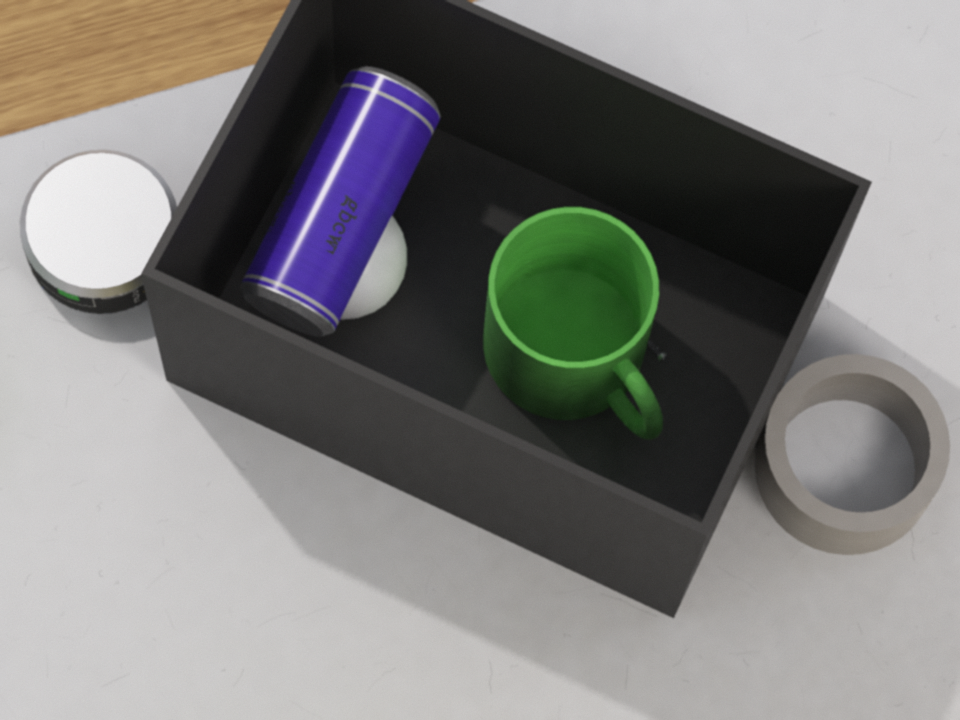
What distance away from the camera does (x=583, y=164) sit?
1.58m

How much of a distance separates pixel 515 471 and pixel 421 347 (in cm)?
17.2

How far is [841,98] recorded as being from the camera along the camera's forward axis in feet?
5.40

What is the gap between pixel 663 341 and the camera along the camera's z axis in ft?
5.23

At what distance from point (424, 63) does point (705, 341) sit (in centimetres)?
21.5

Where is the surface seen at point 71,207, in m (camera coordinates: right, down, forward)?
(-0.219, -0.082, 1.575)

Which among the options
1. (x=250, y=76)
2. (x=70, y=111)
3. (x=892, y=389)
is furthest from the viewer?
(x=70, y=111)

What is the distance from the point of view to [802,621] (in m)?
1.55

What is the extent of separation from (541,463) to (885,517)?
21.7cm

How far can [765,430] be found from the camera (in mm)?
1537

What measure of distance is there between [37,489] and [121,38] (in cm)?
113.0

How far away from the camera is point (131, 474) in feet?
5.14

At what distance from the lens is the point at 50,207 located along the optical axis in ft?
5.17

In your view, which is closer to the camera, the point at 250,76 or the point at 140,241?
the point at 250,76

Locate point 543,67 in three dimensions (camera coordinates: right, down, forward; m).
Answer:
(0.032, -0.148, 1.490)

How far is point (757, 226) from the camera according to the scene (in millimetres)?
1550

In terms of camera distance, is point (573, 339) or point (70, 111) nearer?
point (573, 339)

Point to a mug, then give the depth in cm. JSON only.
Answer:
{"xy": [573, 314], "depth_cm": 158.9}
